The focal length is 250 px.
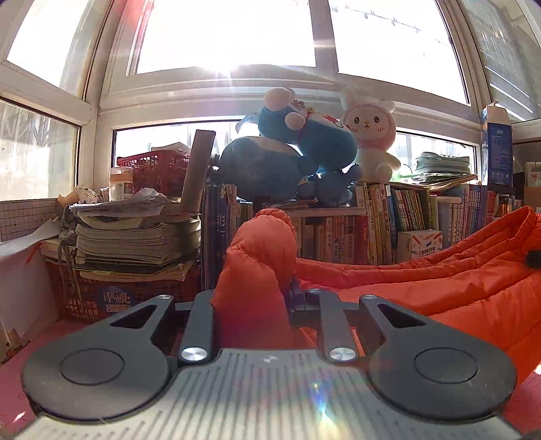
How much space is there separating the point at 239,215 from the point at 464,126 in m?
0.943

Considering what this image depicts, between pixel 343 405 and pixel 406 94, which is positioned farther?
pixel 406 94

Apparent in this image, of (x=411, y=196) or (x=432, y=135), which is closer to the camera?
(x=411, y=196)

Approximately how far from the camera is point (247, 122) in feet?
1.822

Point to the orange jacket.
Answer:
[440,288]

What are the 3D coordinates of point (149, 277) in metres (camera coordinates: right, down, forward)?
(-0.195, 0.094, 0.369)

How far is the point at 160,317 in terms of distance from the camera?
78 millimetres

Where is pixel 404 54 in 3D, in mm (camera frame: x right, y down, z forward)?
(498, -609, 690)

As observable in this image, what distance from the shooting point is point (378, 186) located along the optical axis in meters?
0.590

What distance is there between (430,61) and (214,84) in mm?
833

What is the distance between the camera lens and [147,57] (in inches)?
24.94

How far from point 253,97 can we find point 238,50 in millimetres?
171

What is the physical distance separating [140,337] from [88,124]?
811mm

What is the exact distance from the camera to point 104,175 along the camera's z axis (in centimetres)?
65.6

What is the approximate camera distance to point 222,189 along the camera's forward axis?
466mm

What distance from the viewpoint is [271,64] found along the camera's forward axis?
2.065 feet

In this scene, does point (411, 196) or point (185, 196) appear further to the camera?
point (411, 196)

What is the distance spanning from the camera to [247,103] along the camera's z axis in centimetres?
66.8
